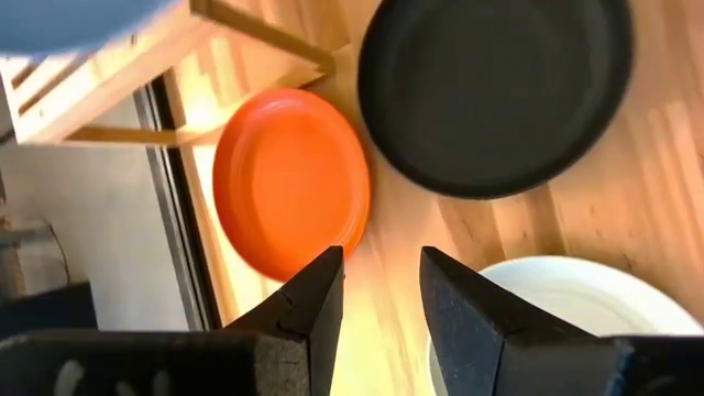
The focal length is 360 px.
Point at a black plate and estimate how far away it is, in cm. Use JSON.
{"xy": [492, 83], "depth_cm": 28.2}
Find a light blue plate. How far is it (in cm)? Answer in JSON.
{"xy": [47, 26], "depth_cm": 15.2}
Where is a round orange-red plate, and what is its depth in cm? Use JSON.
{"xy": [289, 168], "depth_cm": 38.2}
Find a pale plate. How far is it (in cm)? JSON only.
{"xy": [595, 296], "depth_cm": 26.4}
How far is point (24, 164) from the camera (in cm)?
257.4
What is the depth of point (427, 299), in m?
0.097
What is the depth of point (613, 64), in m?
0.237
